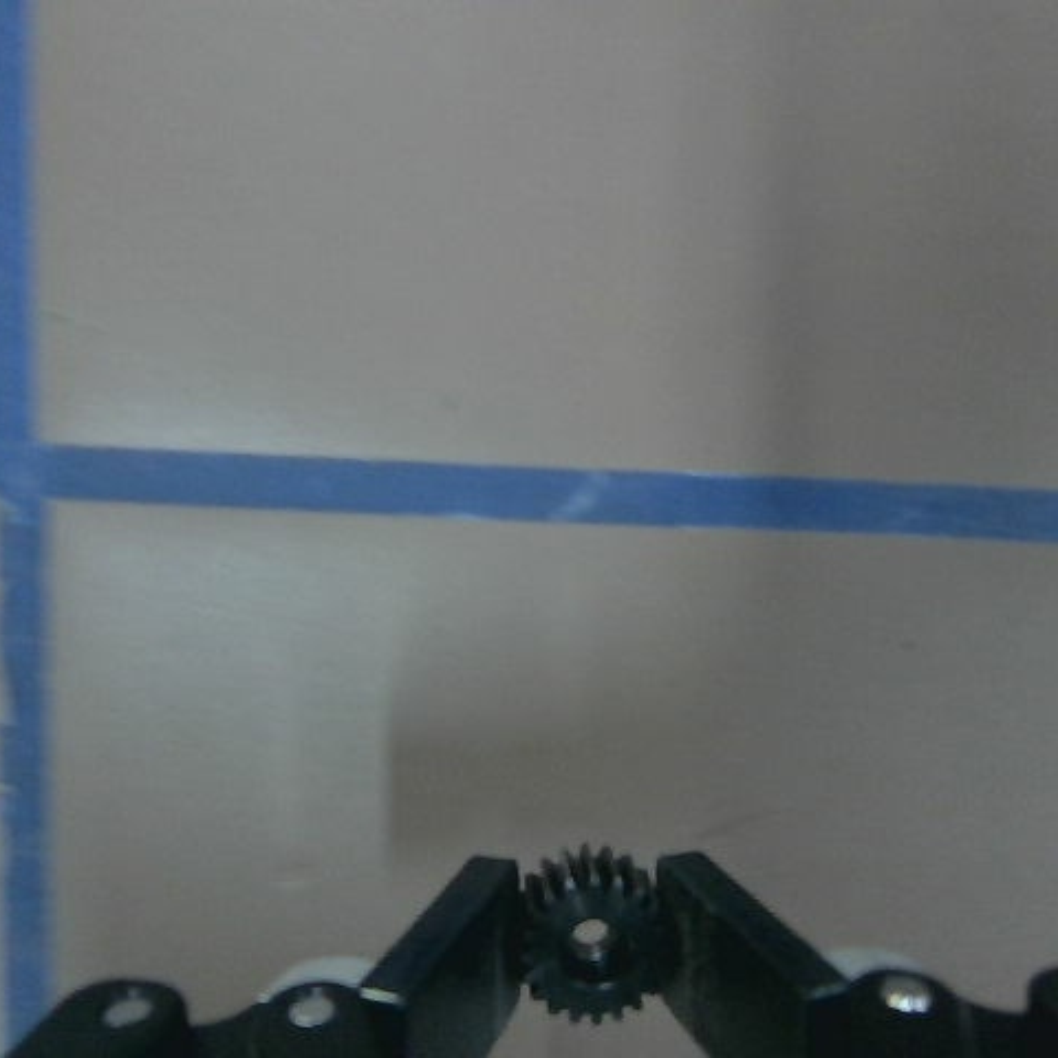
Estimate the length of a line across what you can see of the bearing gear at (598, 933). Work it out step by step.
Actual span ≈ 1.8 cm
Edge pixels: (527, 933), (668, 933)
Apparent span = 668 - 527 = 141 px
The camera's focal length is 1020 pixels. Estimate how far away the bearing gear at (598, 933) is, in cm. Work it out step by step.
Distance = focal length × actual span / apparent span = 1020 × 1.8 / 141 = 13.0 cm
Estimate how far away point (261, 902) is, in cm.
18.7
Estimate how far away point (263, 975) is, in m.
0.188
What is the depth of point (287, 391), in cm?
18.0
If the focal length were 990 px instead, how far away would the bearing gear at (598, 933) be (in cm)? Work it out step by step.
Distance = focal length × actual span / apparent span = 990 × 1.8 / 141 = 12.6 cm
